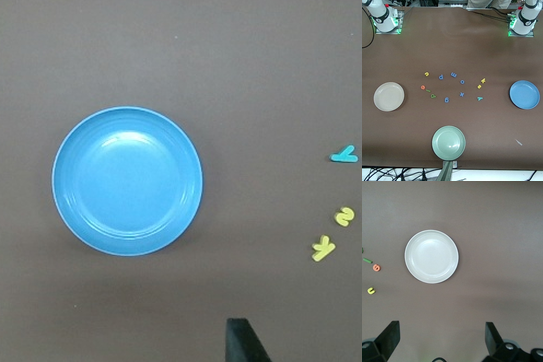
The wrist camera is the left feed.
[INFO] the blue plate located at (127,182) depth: 57.3 centimetres.
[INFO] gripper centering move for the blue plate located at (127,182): Right: 0.7 centimetres, then up: 0.7 centimetres.
